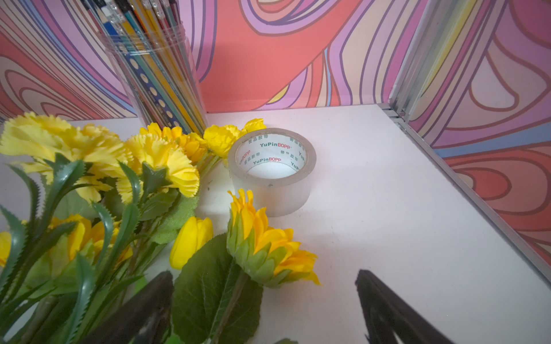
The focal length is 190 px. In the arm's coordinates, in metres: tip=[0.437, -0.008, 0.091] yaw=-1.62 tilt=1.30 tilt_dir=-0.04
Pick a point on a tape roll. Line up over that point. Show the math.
Tape roll: pixel (271, 170)
Spot straight below the gripper: (268, 324)
Offset right in the image ~ 0.004 m
Offset up in the image ~ 0.159 m
Image right, in the arm's axes = (cos(yaw), sin(yaw)) = (cos(-1.62), sin(-1.62)) = (-0.049, -0.999)
Image up, in the arm's axes = (-sin(yaw), cos(yaw)) = (0.999, -0.049)
Move = offset right * image right + offset up * image up = 0.004 * (-0.049, -0.999) + 0.159 * (0.999, -0.049) = (0.159, -0.012) m
Target = tip + move = (0.437, -0.008) + (0.159, -0.012) = (0.596, -0.020) m
Length of the move = sqrt(0.159**2 + (-0.012)**2) = 0.159 m
Already lined up (within 0.02 m)? 0.159 >= 0.02, so no
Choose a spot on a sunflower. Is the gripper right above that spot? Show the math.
Sunflower: pixel (268, 244)
Spot straight below the gripper: (268, 324)
Offset right in the image ~ 0.001 m
Offset up in the image ~ 0.028 m
Image right, in the arm's axes = (cos(yaw), sin(yaw)) = (cos(-1.62), sin(-1.62)) = (-0.049, -0.999)
Image up, in the arm's axes = (-sin(yaw), cos(yaw)) = (0.999, -0.049)
Move = offset right * image right + offset up * image up = 0.001 * (-0.049, -0.999) + 0.028 * (0.999, -0.049) = (0.028, -0.002) m
Target = tip + move = (0.437, -0.008) + (0.028, -0.002) = (0.465, -0.010) m
Length of the move = sqrt(0.028**2 + (-0.002)**2) = 0.028 m
Lined up (within 0.02 m)? 0.028 >= 0.02, so no
